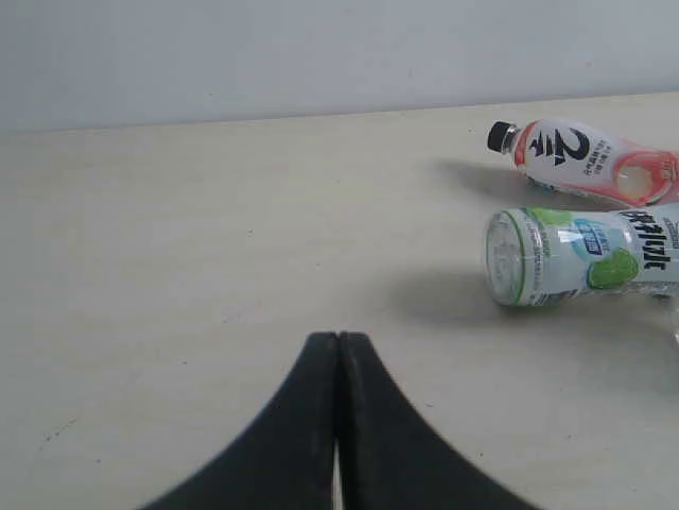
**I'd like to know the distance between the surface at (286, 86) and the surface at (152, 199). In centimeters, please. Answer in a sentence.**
The surface at (286, 86) and the surface at (152, 199) sit about 23.7 cm from each other.

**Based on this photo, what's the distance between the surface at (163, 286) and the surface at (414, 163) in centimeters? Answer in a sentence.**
The surface at (163, 286) and the surface at (414, 163) sit about 29.7 cm from each other.

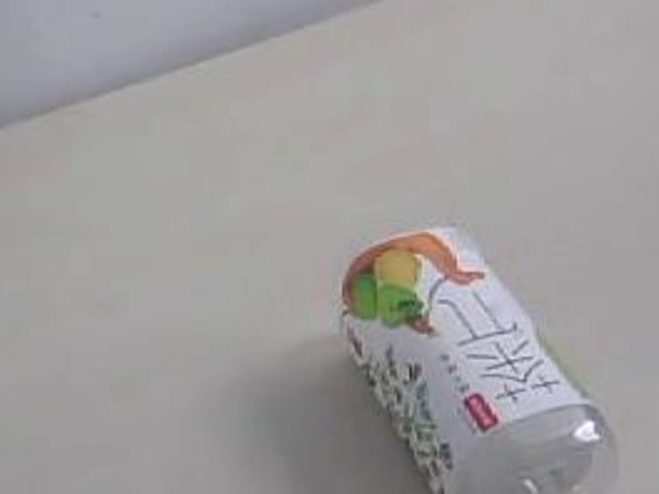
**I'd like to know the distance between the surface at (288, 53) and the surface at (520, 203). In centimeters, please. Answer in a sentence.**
The surface at (288, 53) and the surface at (520, 203) sit about 19.1 cm from each other.

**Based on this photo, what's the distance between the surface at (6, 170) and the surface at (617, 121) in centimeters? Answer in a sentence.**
The surface at (6, 170) and the surface at (617, 121) sit about 34.0 cm from each other.

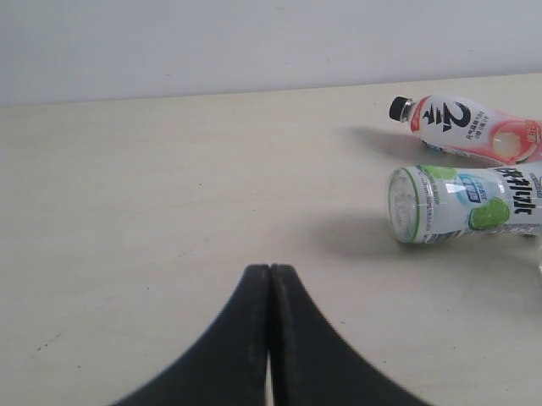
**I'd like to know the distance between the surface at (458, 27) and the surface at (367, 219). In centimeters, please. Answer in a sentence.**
The surface at (458, 27) and the surface at (367, 219) sit about 44.6 cm from each other.

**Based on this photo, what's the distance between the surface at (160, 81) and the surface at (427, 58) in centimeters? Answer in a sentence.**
The surface at (160, 81) and the surface at (427, 58) sit about 43.9 cm from each other.

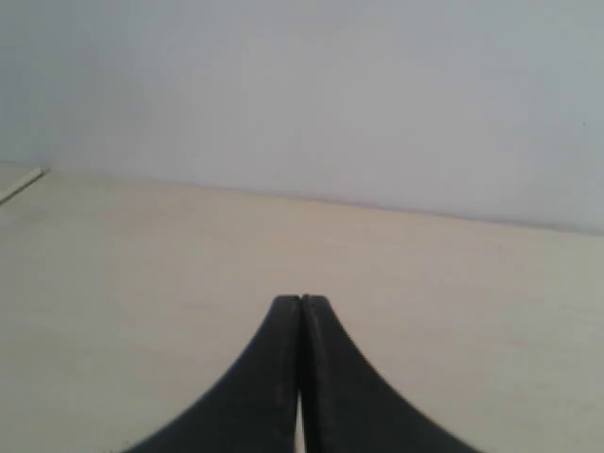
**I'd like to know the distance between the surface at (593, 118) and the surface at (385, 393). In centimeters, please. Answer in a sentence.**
The surface at (593, 118) and the surface at (385, 393) sit about 68.1 cm from each other.

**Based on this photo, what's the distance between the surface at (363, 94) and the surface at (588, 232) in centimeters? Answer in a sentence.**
The surface at (363, 94) and the surface at (588, 232) sit about 41.5 cm from each other.

